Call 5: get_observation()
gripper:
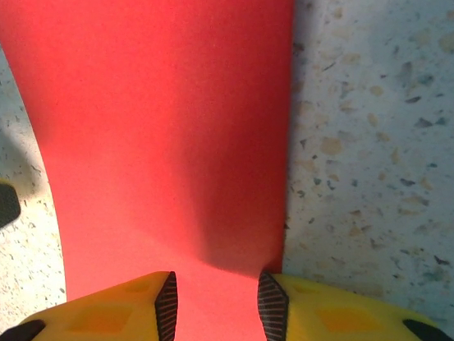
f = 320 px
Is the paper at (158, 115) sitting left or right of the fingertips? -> left
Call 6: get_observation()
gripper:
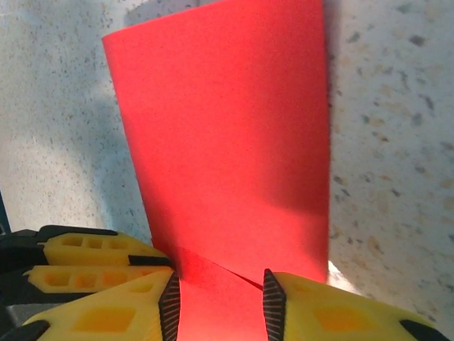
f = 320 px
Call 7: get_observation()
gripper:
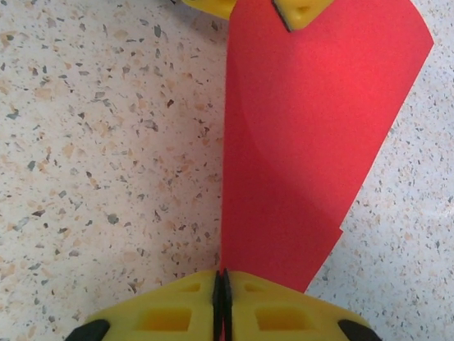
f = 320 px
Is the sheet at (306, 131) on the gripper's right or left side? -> right
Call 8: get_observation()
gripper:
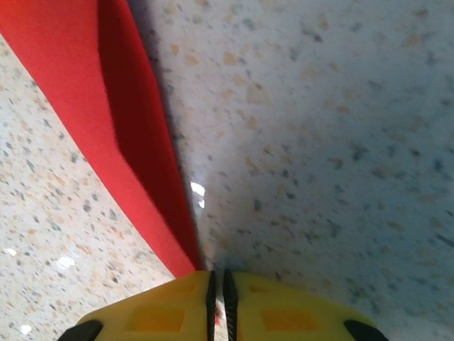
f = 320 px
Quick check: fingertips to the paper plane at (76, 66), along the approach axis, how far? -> around 1.8 cm
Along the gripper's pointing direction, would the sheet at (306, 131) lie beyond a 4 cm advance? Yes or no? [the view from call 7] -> yes
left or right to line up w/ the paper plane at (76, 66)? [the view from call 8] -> left
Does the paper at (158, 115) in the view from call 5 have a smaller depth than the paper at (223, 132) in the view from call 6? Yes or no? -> yes
